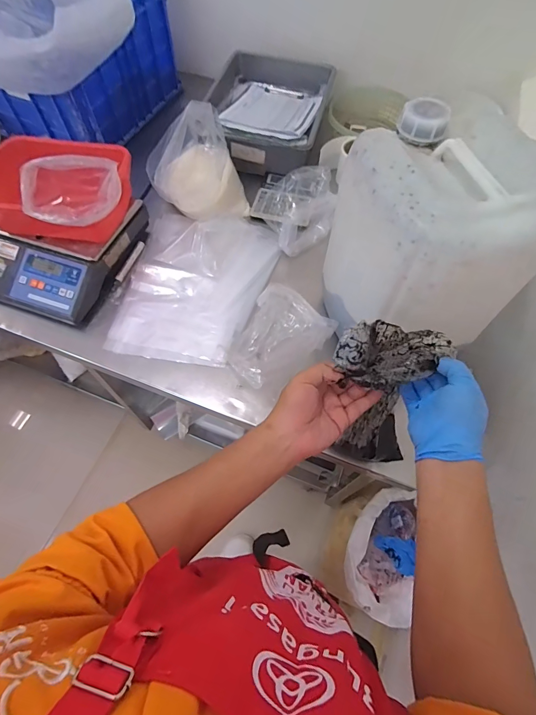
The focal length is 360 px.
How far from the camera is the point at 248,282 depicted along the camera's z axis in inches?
31.83

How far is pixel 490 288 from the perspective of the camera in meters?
0.50

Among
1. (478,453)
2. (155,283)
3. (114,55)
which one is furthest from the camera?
(114,55)

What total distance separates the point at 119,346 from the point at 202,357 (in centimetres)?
17.1

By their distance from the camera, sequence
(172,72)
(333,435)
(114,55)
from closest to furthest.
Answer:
1. (333,435)
2. (114,55)
3. (172,72)

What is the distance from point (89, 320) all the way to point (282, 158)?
684 millimetres

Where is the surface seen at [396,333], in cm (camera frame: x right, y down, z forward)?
(15.7, -2.9, 44.2)

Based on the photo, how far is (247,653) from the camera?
24.9cm

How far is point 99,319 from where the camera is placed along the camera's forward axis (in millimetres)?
782

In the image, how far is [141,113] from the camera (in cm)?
108.5

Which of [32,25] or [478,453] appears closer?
[478,453]

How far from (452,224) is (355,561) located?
80.5 cm

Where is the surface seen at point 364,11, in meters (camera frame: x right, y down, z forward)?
(0.279, -0.992, 1.062)

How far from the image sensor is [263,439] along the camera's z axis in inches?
15.56

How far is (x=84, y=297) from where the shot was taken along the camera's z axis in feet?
2.48

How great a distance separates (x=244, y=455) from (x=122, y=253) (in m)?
0.62

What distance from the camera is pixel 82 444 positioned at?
2236 millimetres

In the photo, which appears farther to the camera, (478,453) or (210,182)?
(210,182)

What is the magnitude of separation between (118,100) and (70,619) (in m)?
1.18

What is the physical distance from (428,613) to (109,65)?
4.090ft

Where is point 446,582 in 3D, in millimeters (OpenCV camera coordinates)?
(165, 208, 329)

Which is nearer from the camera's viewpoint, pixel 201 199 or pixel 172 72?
pixel 201 199

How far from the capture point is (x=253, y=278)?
2.681ft
